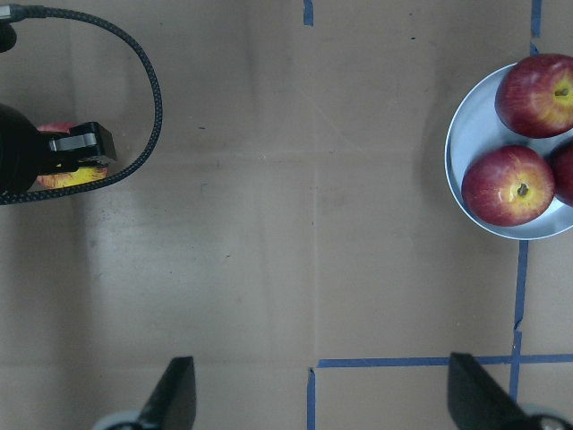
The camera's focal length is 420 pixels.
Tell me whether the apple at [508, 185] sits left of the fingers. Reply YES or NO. NO
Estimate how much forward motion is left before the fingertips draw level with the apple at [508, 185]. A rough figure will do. 23 centimeters
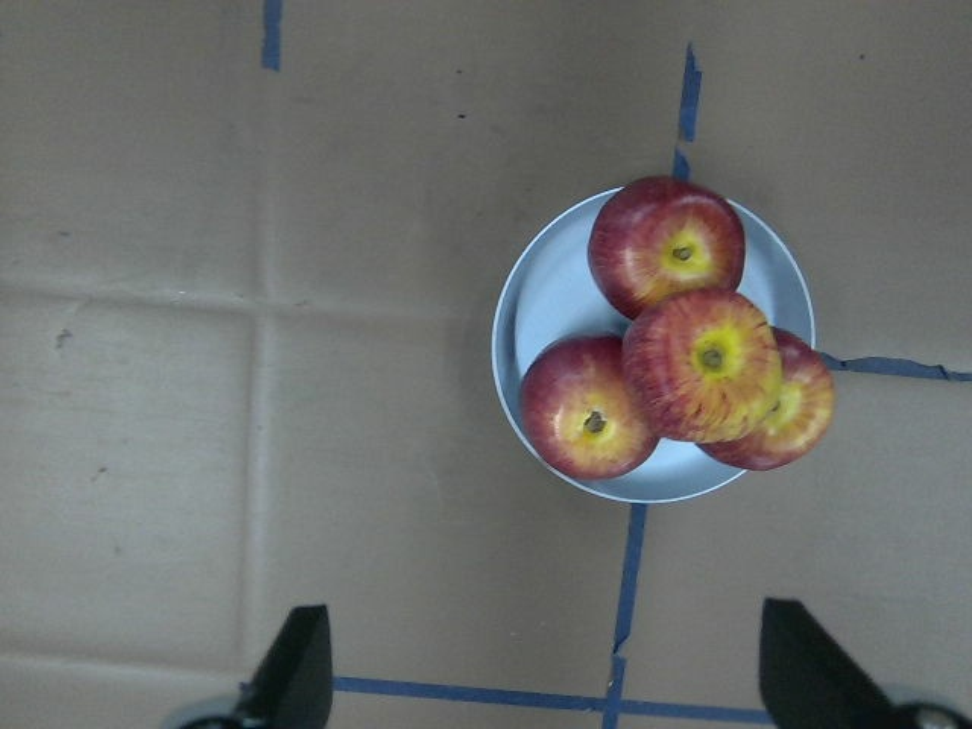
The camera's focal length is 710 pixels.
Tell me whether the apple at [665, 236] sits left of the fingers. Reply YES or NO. NO
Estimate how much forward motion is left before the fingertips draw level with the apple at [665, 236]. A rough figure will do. 19 centimeters
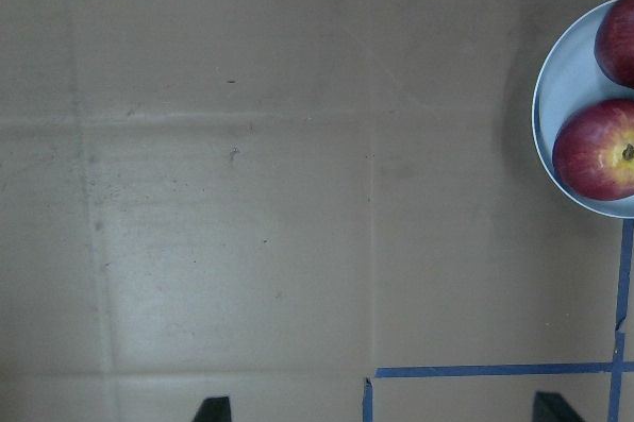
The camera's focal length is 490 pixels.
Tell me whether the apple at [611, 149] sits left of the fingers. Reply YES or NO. NO
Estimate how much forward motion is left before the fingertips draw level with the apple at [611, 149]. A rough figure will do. 22 centimeters
